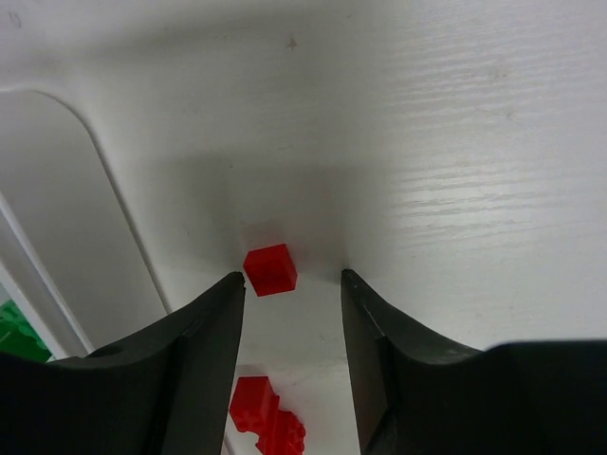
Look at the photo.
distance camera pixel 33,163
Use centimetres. 10.6 centimetres
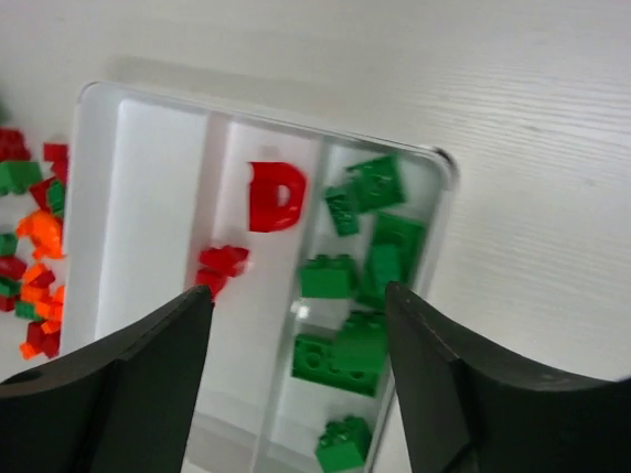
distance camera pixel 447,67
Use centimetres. 27.4 centimetres
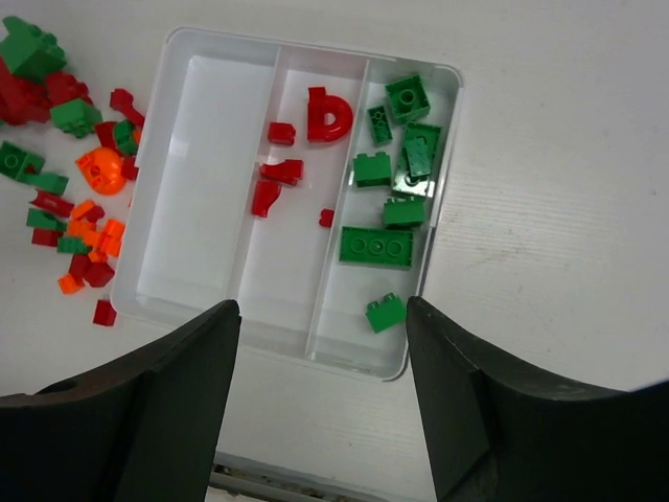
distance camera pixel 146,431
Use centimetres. 7.7 centimetres
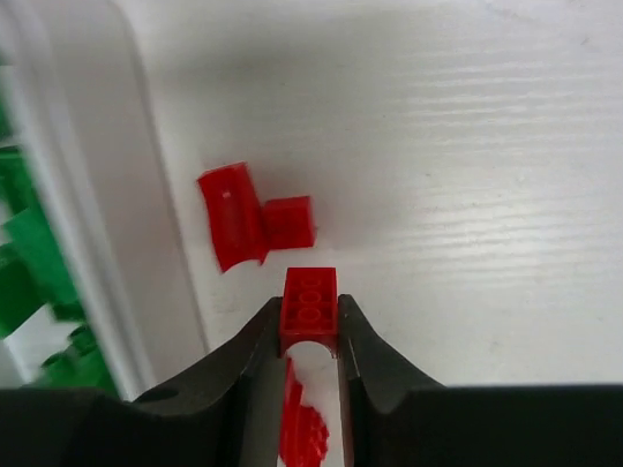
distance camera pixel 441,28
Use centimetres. 13.3 centimetres
